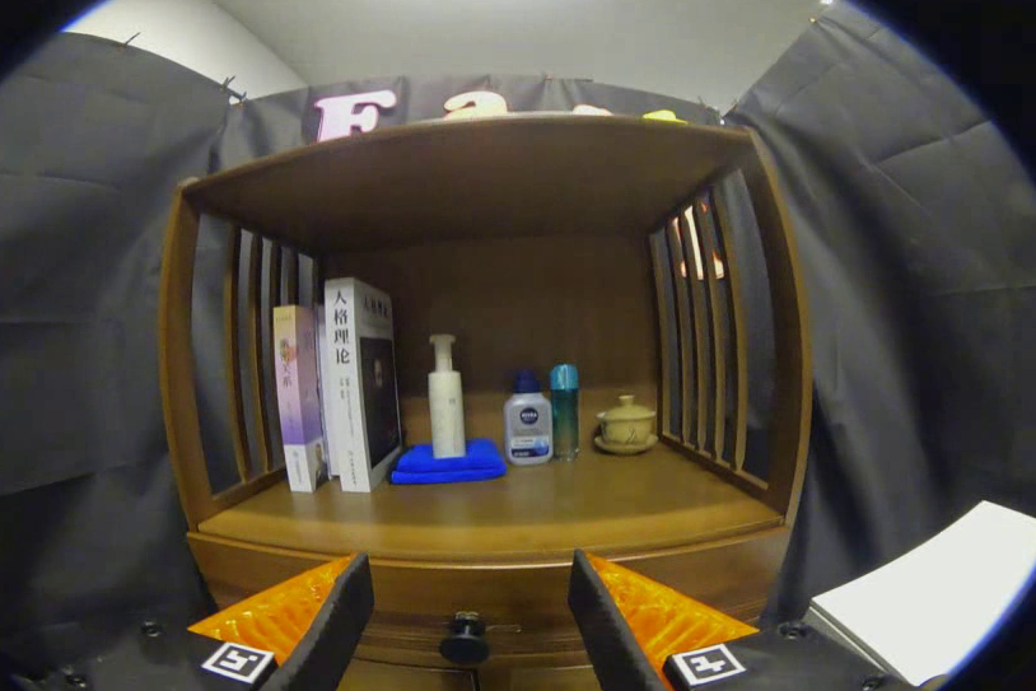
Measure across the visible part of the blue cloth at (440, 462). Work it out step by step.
Real span ~ 12.1 cm
Endpoints: (396, 466), (500, 457)
Span in the image = sqrt((500 - 396)**2 + (466 - 457)**2) = 104 px
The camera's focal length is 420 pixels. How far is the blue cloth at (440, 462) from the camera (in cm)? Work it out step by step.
Distance from the camera = focal length * real span / span in the image = 420 * 12.1 / 104 = 48.9 cm
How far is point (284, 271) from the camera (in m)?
0.523
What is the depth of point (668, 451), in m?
0.534
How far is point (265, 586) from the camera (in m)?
0.295
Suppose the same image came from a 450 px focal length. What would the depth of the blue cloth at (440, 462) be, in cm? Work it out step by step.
Distance from the camera = focal length * real span / span in the image = 450 * 12.1 / 104 = 52.4 cm
